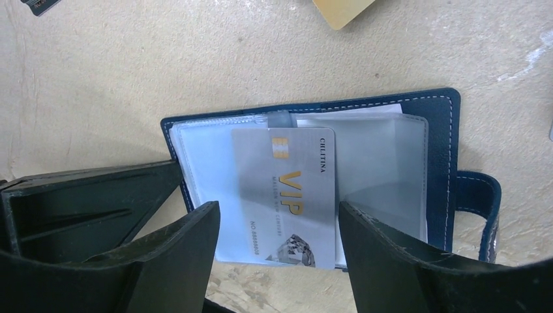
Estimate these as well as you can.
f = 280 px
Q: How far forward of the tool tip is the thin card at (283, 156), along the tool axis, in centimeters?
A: About 2.0 cm
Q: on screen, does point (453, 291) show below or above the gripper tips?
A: Below
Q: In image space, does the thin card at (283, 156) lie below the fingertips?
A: No
